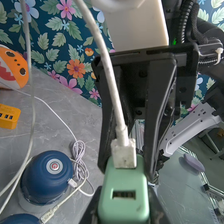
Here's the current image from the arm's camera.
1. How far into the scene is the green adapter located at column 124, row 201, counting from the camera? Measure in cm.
About 6 cm.
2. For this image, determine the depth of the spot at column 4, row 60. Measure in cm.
About 43 cm.
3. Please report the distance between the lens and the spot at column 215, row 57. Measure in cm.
About 18 cm.
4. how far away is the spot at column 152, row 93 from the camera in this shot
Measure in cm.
About 10 cm.
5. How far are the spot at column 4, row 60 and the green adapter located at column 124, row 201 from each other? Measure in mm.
About 514 mm.
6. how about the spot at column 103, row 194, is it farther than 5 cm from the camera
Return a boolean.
True
